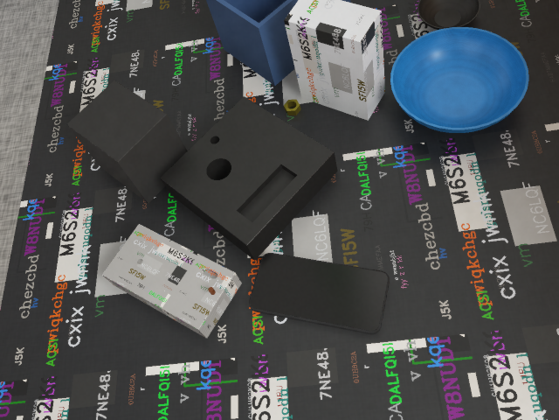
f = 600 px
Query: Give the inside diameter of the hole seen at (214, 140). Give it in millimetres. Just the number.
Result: 12
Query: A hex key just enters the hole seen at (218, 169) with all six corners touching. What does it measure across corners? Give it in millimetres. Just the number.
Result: 32
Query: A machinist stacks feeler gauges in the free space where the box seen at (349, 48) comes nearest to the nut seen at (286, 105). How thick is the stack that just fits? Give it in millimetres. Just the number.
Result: 11
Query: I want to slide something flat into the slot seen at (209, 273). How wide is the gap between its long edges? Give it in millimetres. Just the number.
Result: 8
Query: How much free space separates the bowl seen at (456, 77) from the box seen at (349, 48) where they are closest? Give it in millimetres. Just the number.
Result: 9
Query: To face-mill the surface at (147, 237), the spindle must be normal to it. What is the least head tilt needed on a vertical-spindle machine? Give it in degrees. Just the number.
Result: 0
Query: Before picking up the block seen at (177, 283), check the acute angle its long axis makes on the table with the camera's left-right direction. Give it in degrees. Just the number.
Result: 31
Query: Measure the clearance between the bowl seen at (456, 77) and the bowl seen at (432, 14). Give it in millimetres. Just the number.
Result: 24
